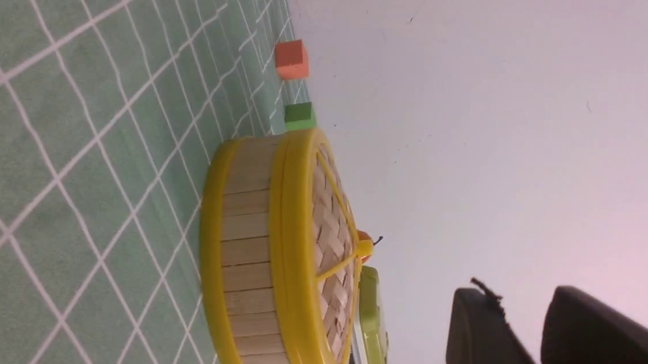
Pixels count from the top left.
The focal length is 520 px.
3D distance between the spot at (251,334) and the spot at (334,301)	6.7 cm
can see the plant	no
basket in frame	yes
the spot at (419,252) distance from lens	95.9 cm
